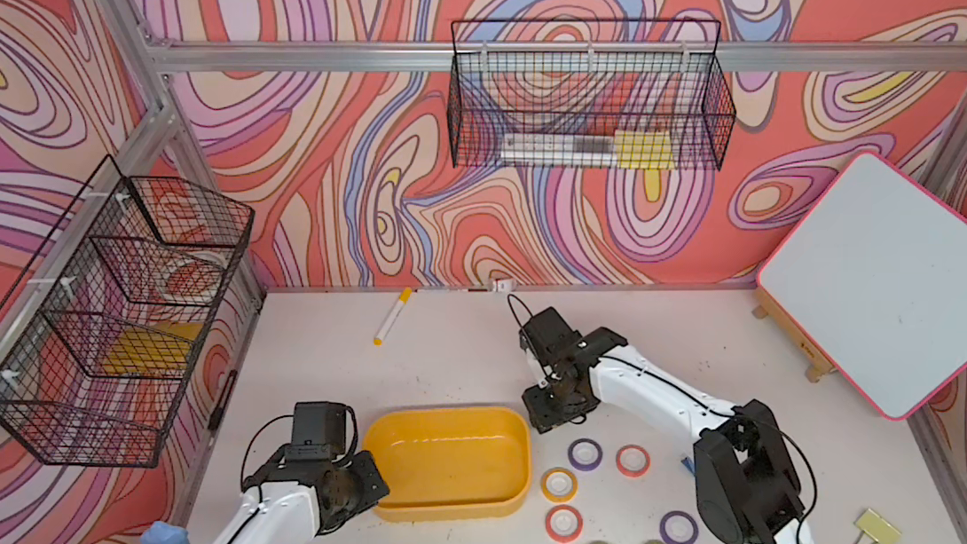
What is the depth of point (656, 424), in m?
0.714
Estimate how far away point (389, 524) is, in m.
0.935
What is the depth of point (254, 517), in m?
0.557
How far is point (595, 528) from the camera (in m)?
0.929
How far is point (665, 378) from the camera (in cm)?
71.8
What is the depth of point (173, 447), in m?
1.002
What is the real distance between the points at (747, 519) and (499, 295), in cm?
69.5
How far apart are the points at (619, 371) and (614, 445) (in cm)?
29.2
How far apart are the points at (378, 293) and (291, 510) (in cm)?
71.0
